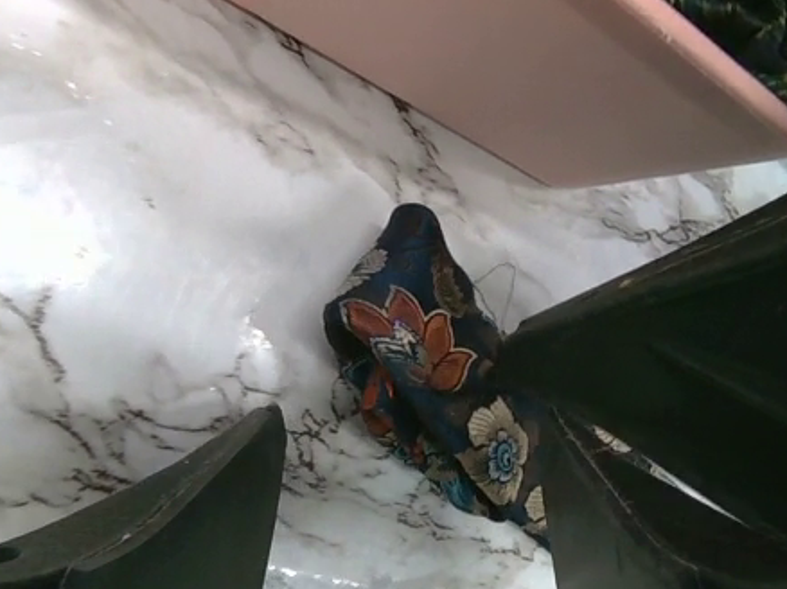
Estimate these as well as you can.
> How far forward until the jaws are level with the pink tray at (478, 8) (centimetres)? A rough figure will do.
around 4 centimetres
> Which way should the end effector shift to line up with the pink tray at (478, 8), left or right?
right
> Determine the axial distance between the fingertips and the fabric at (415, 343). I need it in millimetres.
around 14 millimetres
